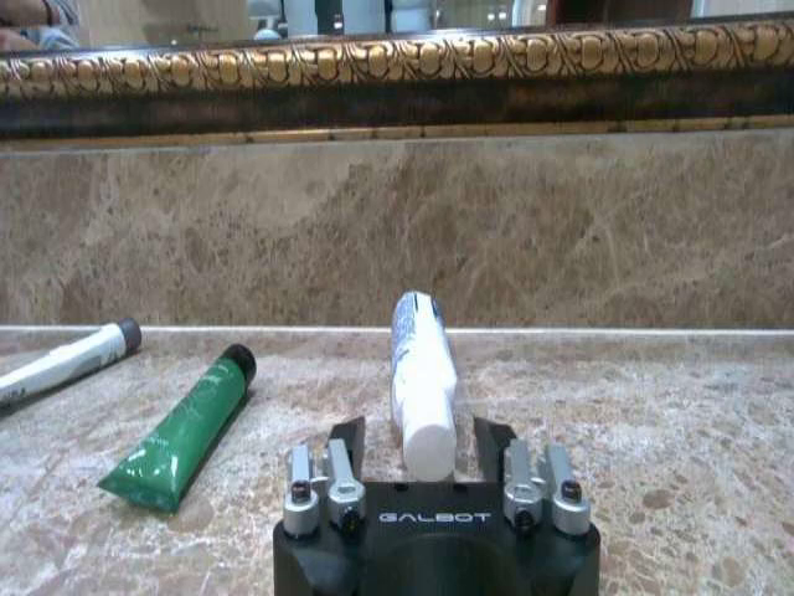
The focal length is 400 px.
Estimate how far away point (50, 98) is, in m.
0.332
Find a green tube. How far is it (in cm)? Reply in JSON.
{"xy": [185, 435], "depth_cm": 21.0}
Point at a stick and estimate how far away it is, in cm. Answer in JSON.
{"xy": [62, 360], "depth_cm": 28.7}
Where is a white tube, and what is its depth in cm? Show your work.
Location: (418, 365)
Opposite edges: (391, 385), (456, 386)
Size in pixels = sqrt((456 - 391)**2 + (386 - 385)**2) = 65 px
Physical size ~ 3.5 cm
Depth = focal length * physical size / size in pixels = 400 * 3.5 / 65 = 21.5 cm
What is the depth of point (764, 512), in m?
0.180
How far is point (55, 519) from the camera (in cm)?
18.7
